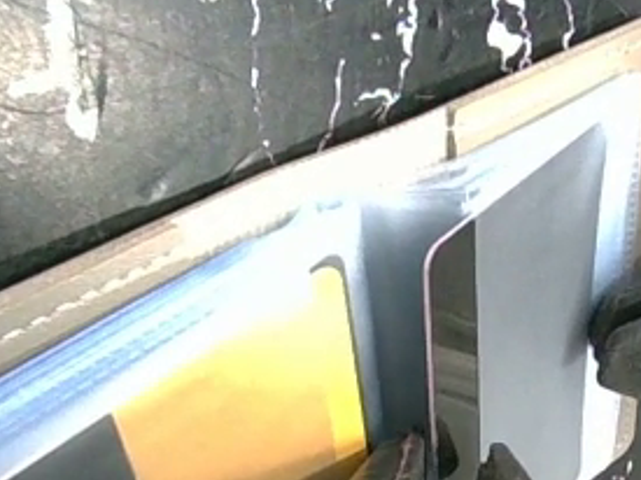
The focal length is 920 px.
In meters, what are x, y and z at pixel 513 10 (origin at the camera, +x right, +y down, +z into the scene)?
(0.030, -0.035, 0.141)

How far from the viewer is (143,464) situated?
10.5 cm

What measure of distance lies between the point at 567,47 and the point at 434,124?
0.109 feet

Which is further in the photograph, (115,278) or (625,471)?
(625,471)

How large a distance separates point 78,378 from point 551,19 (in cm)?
9.3

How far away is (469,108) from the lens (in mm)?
138

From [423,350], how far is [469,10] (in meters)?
0.050

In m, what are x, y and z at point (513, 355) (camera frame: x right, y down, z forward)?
(0.032, 0.019, 0.150)

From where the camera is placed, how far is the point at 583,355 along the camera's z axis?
0.174 m

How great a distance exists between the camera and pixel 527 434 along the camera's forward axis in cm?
16.2

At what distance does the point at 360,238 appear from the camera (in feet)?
0.412

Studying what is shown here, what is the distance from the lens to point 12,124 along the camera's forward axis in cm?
10.0

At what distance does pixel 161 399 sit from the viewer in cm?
10.5

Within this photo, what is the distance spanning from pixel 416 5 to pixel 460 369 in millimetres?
53

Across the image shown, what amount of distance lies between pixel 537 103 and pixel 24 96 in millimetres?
80

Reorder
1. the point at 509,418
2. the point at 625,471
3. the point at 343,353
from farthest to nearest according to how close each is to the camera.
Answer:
the point at 625,471
the point at 509,418
the point at 343,353

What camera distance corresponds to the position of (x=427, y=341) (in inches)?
5.15

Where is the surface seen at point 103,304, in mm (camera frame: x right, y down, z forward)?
(-24, 8, 108)

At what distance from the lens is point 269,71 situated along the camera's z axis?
117mm

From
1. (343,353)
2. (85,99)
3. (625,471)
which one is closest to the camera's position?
(85,99)

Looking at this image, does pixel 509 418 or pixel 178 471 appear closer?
pixel 178 471

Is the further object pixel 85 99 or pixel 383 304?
pixel 383 304
